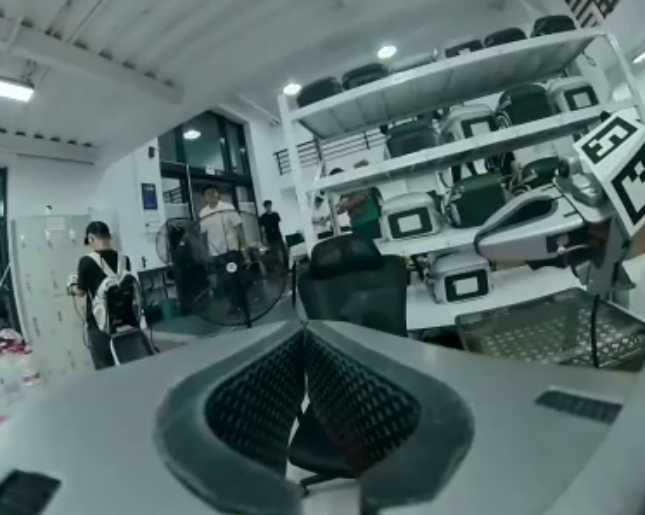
Measured from the camera, the surface at <457, 254> is 1.36 meters away.
Of the surface at <97, 332> and the surface at <383, 90>, nearest the camera position is the surface at <383, 90>.
From where the picture was taken, the surface at <68, 184> is about 2.41 meters away.
